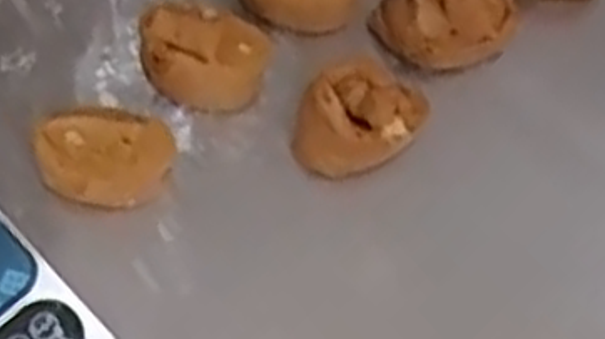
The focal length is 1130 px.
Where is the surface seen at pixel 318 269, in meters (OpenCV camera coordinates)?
(0.008, 0.050, 0.564)

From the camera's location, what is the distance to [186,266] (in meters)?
0.54

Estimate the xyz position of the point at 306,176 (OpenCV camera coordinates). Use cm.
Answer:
(0.2, 0.3, 56.8)

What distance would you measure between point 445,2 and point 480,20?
20mm

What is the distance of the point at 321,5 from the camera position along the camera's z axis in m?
0.56

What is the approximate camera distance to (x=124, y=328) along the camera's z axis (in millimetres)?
527

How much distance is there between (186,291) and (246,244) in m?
0.04

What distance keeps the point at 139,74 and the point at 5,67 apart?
0.07m

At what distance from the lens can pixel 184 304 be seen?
536 mm

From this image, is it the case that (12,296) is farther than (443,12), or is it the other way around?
(443,12)

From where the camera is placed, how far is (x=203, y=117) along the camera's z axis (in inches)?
22.06

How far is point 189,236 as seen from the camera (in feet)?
1.79

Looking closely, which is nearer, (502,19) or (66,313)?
(66,313)

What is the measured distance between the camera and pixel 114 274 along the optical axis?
1.735 feet

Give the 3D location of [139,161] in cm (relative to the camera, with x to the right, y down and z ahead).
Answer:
(-7.4, -0.4, 50.8)

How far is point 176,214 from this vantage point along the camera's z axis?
544 mm

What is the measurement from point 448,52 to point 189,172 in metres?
0.14

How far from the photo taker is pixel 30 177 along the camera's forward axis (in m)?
0.54

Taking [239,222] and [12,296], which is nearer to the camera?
[12,296]

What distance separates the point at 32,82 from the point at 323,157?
0.15 meters

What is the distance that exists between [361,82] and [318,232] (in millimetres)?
84
